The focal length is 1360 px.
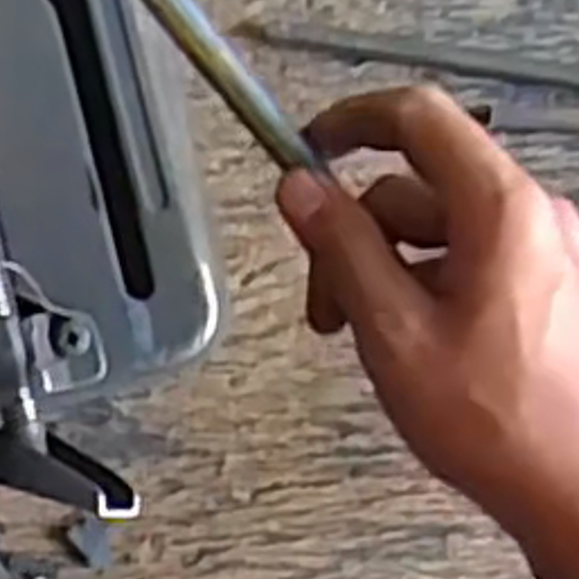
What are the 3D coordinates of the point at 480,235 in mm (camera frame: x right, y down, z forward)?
(49, -14, 354)

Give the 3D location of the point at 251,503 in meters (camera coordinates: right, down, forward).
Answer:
(-0.019, 0.106, 0.665)

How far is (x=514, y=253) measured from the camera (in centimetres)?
34.9

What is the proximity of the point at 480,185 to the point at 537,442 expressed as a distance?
6.8 centimetres

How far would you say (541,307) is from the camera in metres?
0.347

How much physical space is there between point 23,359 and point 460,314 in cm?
23.7

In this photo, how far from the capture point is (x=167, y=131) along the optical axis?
597 mm

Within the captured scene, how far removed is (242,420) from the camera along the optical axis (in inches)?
26.18

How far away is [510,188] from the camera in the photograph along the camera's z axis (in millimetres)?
355

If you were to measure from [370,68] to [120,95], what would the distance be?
0.141 metres

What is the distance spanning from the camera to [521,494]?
341 millimetres

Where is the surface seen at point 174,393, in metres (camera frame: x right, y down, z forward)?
(-0.056, 0.051, 0.663)

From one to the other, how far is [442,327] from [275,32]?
34.4 centimetres

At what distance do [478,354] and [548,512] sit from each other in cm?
4.3

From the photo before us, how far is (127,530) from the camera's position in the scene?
2.175 ft

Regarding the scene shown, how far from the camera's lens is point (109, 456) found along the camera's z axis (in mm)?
663

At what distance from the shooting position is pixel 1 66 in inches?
23.21
